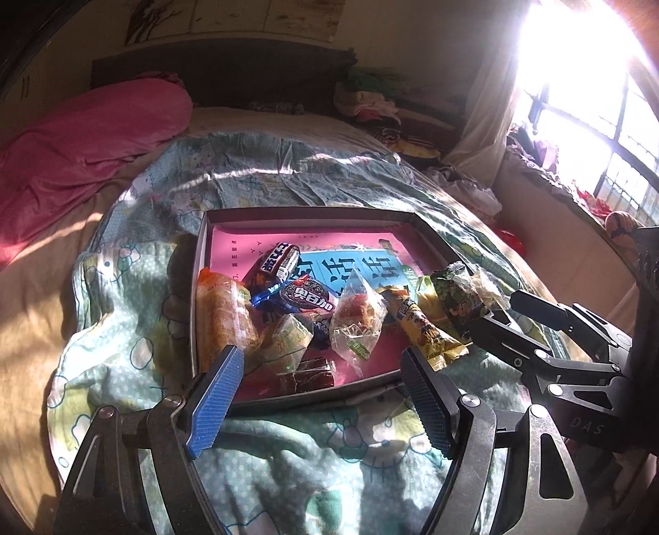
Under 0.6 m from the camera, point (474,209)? No.
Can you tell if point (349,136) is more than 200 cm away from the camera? No.
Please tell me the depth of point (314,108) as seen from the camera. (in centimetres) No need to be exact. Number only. 159
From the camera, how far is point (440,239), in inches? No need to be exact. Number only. 13
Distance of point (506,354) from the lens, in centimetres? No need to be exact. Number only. 11
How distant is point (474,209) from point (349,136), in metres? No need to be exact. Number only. 0.81
